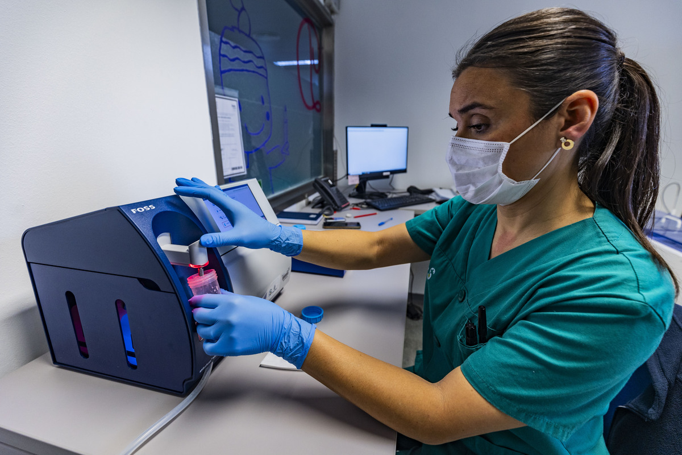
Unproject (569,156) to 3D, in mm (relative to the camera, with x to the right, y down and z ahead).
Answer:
(467, -145, 628)

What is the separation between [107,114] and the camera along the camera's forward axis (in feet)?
2.44

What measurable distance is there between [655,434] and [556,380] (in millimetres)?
419

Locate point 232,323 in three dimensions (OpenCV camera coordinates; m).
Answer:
(-0.19, 0.17, 0.54)

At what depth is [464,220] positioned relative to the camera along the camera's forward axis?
897 mm

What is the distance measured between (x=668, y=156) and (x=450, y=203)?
7.49 feet

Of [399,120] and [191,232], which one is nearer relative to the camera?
[191,232]

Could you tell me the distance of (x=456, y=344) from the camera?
0.69 m

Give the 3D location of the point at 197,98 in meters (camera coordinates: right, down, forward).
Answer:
(-0.48, -0.44, 1.04)

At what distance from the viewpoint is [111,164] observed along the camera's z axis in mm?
766

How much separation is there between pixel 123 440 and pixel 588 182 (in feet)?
3.21

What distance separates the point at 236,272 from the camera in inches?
27.7

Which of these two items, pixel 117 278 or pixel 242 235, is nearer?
pixel 117 278

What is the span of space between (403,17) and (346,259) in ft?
7.12

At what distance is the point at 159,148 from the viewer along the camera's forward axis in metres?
0.90

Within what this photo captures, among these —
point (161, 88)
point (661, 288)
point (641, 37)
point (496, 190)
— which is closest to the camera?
point (661, 288)

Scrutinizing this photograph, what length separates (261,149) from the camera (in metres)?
1.60

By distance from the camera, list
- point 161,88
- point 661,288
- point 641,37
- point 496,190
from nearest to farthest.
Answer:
point 661,288 → point 496,190 → point 161,88 → point 641,37

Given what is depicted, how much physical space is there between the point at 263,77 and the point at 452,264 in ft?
4.58

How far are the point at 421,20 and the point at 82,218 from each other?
256 centimetres

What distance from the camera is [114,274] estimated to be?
20.9 inches

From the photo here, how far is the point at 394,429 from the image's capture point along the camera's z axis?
529mm

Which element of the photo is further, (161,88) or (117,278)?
(161,88)
